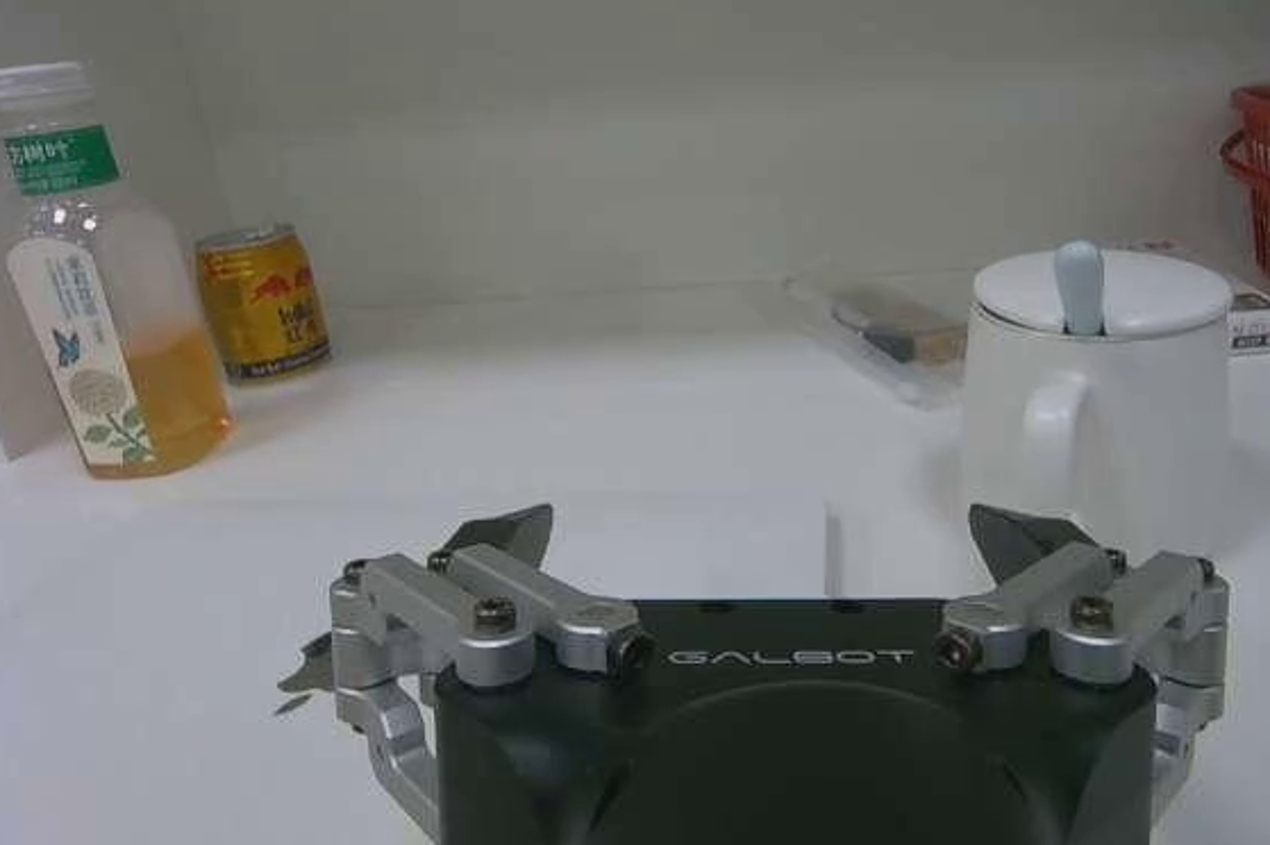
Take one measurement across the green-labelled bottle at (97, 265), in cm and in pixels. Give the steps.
Physical span ≈ 20.3 cm
Endpoints: (16, 67), (180, 468)
Apparent span = √((180 - 16)² + (468 - 67)²) = 433 px
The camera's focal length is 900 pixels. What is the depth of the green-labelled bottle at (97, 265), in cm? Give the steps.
Distance = focal length × physical span / apparent span = 900 × 20.3 / 433 = 42.2 cm
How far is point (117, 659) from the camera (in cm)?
29.9
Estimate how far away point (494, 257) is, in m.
0.675
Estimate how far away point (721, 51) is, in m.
0.607
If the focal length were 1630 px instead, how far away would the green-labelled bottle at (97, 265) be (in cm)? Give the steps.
Distance = focal length × physical span / apparent span = 1630 × 20.3 / 433 = 76.4 cm
